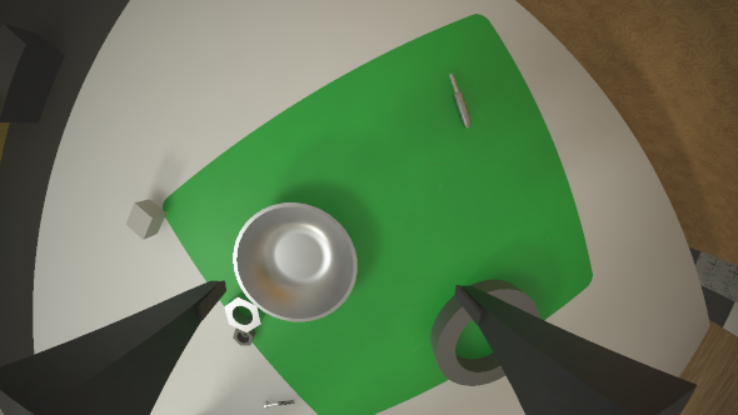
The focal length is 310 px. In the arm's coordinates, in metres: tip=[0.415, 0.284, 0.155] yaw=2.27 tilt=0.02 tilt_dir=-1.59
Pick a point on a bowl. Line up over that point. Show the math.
Bowl: pixel (295, 261)
Where the gripper would land: (343, 237)
Error right in the picture ≈ -0.041 m
Error up in the picture ≈ -0.028 m
Picture right, in the arm's axes = (cos(yaw), sin(yaw)) = (cos(2.27), sin(2.27)) = (-0.644, 0.765)
Picture up, in the arm's axes = (-sin(yaw), cos(yaw)) = (-0.765, -0.644)
Move = error right × picture right + error up × picture up = -0.041 × (-0.644, 0.765) + (-0.028) × (-0.765, -0.644) = (0.048, -0.013) m
New position = tip + move = (0.415, 0.284) + (0.048, -0.013) = (0.463, 0.271) m
Length of the move = √(0.048² + (-0.013)²) = 0.050 m
Lined up to begin with (within 0.02 m)? 0.050 ≥ 0.02, so no
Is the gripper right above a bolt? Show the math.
Bolt: pixel (278, 403)
Where the gripper would land: (343, 237)
Error right in the picture ≈ -0.069 m
Error up in the picture ≈ -0.199 m
Picture right, in the arm's axes = (cos(yaw), sin(yaw)) = (cos(2.27), sin(2.27)) = (-0.644, 0.765)
Picture up, in the arm's axes = (-sin(yaw), cos(yaw)) = (-0.765, -0.644)
Move = error right × picture right + error up × picture up = -0.069 × (-0.644, 0.765) + (-0.199) × (-0.765, -0.644) = (0.197, 0.075) m
New position = tip + move = (0.415, 0.284) + (0.197, 0.075) = (0.612, 0.359) m
Length of the move = √(0.197² + 0.075²) = 0.211 m
Lined up (within 0.02 m)? 0.211 ≥ 0.02, so no
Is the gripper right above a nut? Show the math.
Nut: pixel (239, 316)
Where the gripper would land: (343, 237)
Error right in the picture ≈ -0.098 m
Error up in the picture ≈ -0.086 m
Picture right, in the arm's axes = (cos(yaw), sin(yaw)) = (cos(2.27), sin(2.27)) = (-0.644, 0.765)
Picture up, in the arm's axes = (-sin(yaw), cos(yaw)) = (-0.765, -0.644)
Move = error right × picture right + error up × picture up = -0.098 × (-0.644, 0.765) + (-0.086) × (-0.765, -0.644) = (0.129, -0.020) m
New position = tip + move = (0.415, 0.284) + (0.129, -0.020) = (0.544, 0.264) m
Length of the move = √(0.129² + (-0.020)²) = 0.131 m
Lined up (within 0.02 m)? 0.131 ≥ 0.02, so no
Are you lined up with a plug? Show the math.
Plug: pixel (460, 104)
Where the gripper would land: (343, 237)
Error right in the picture ≈ 0.094 m
Error up in the picture ≈ 0.112 m
Picture right, in the arm's axes = (cos(yaw), sin(yaw)) = (cos(2.27), sin(2.27)) = (-0.644, 0.765)
Picture up, in the arm's axes = (-sin(yaw), cos(yaw)) = (-0.765, -0.644)
Move = error right × picture right + error up × picture up = 0.094 × (-0.644, 0.765) + 0.112 × (-0.765, -0.644) = (-0.146, 0.000) m
New position = tip + move = (0.415, 0.284) + (-0.146, 0.000) = (0.269, 0.284) m
Length of the move = √((-0.146)² + 0.000²) = 0.146 m
Lined up (within 0.02 m)? 0.146 ≥ 0.02, so no
